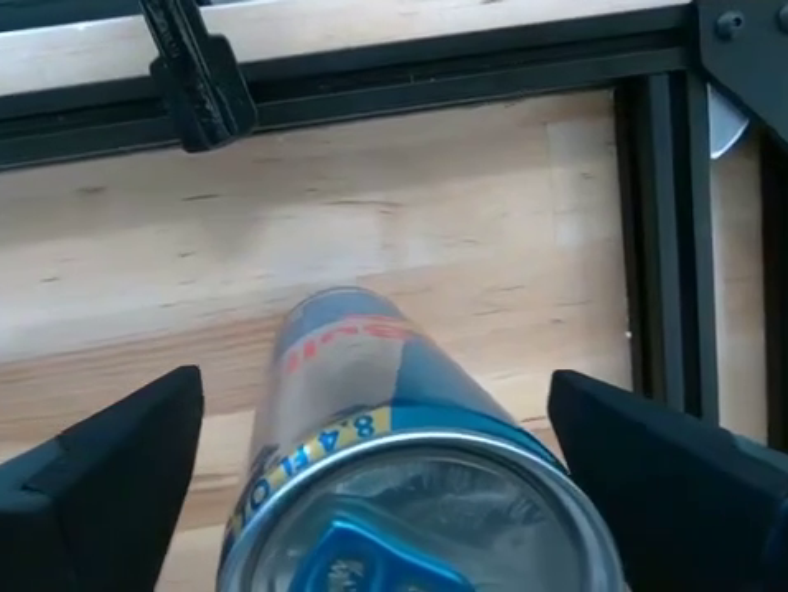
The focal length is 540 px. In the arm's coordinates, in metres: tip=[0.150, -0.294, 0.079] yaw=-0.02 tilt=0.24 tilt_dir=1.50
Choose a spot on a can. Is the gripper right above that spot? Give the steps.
Can: at (408, 497)
Spot straight below the gripper: (391, 386)
Offset right in the image: about -0.003 m
Offset up in the image: about -0.003 m
Image right, in the arm's axes = (cos(yaw), sin(yaw)) = (cos(-0.02), sin(-0.02)) = (1.000, -0.020)
Image up, in the arm's axes = (-sin(yaw), cos(yaw)) = (0.020, 1.000)
Move = offset right * image right + offset up * image up = -0.003 * (1.000, -0.020) + (-0.003) * (0.020, 1.000) = (-0.003, -0.003) m
New position = tip + move = (0.150, -0.294) + (-0.003, -0.003) = (0.147, -0.297) m
Distance to move = sqrt((-0.003)^2 + (-0.003)^2) = 0.004 m
Lined up (within 0.02 m)? 0.004 < 0.02, so yes
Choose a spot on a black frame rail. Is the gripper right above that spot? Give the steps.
Black frame rail: at (760, 48)
Spot straight below the gripper: (391, 386)
Offset right in the image: about 0.123 m
Offset up in the image: about 0.089 m
Image right, in the arm's axes = (cos(yaw), sin(yaw)) = (cos(-0.02), sin(-0.02)) = (1.000, -0.020)
Image up, in the arm's axes = (-sin(yaw), cos(yaw)) = (0.020, 1.000)
Move = offset right * image right + offset up * image up = 0.123 * (1.000, -0.020) + 0.089 * (0.020, 1.000) = (0.125, 0.087) m
New position = tip + move = (0.150, -0.294) + (0.125, 0.087) = (0.275, -0.207) m
Distance to move = sqrt(0.125^2 + 0.087^2) = 0.152 m
Lined up (within 0.02 m)? 0.152 >= 0.02, so no
